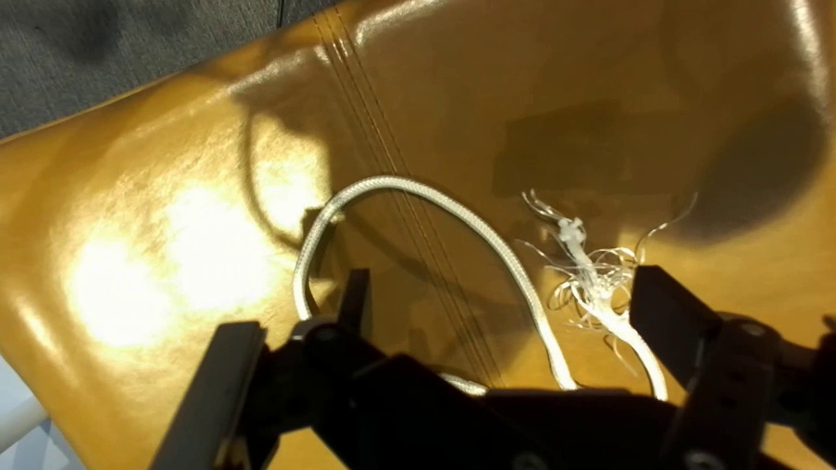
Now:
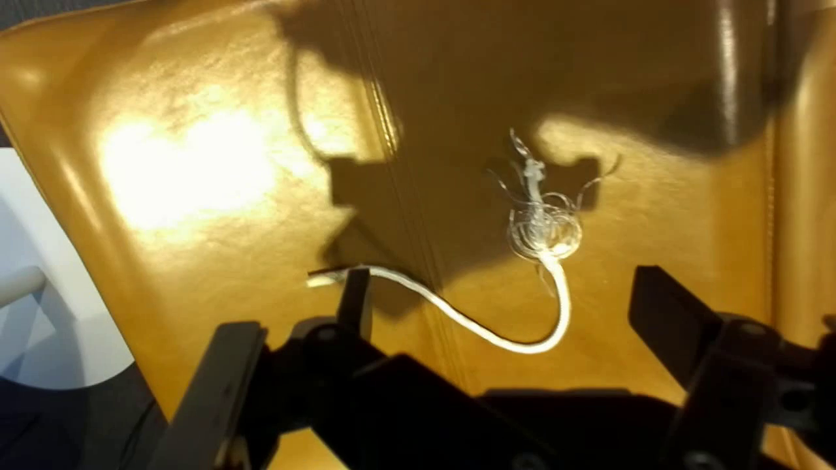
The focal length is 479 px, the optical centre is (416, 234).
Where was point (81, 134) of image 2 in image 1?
[43, 277]
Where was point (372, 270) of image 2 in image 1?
hidden
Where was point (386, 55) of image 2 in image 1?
[394, 121]
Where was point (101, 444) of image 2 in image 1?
out of view
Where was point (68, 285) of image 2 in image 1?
hidden
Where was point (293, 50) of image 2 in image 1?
[284, 133]
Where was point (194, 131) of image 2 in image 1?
[179, 247]
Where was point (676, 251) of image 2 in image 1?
[781, 291]
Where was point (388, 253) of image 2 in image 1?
[432, 352]
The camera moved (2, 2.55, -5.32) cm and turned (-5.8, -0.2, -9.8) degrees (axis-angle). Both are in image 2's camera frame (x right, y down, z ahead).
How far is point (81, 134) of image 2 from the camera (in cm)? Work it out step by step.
In image 1: (43, 277)
Lens distortion: small
With the camera's turn undone = (43, 277) rotated by (5.8, 0.2, 9.8) degrees = (47, 165)
Parallax in x = 47 - 81 = -34 px
Pixels from centre = 47 - 416 = -369 px
Depth = (focal length × move right - pixels from centre × move ahead) / parallax = (479 × 2 - (-369) × (-5.32)) / (-34) = (958 - 1963.08) / (-34) = -1005.08 / (-34) = 29.6 cm
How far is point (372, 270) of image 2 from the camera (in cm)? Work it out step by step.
In image 1: hidden, so can't triangulate
Estimated depth ≈ 31.9 cm
